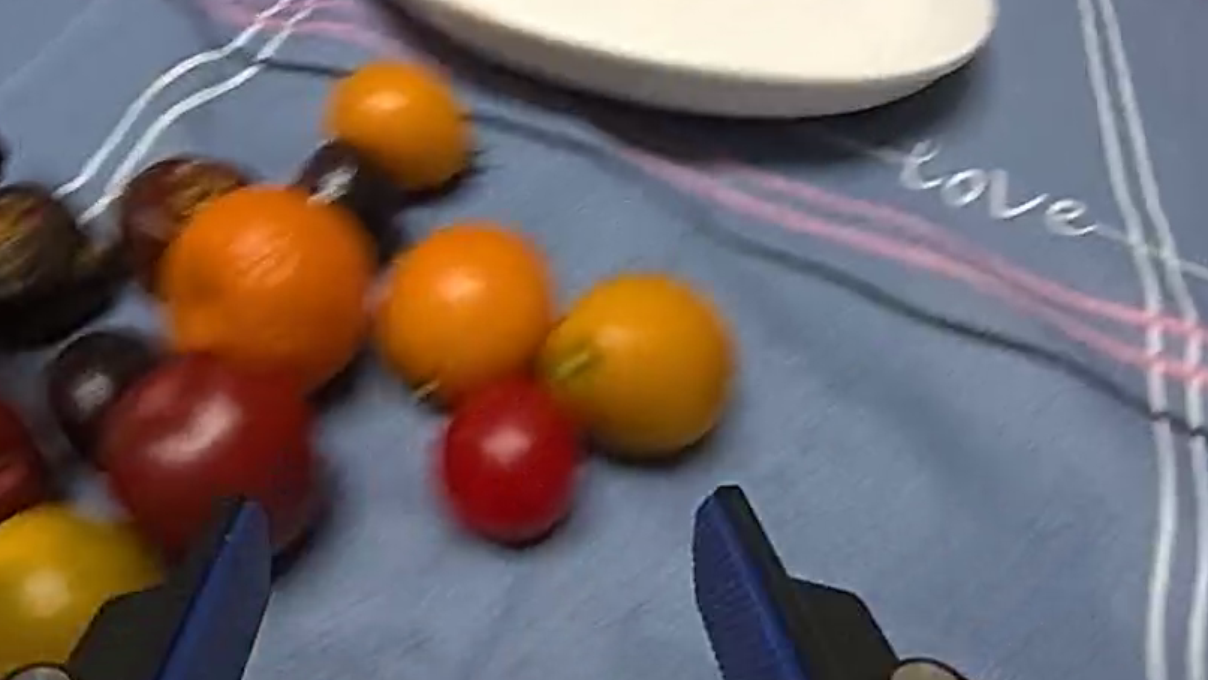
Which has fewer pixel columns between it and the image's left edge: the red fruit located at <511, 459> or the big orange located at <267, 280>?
the big orange
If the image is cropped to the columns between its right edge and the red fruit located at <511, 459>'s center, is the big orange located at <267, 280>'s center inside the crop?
no
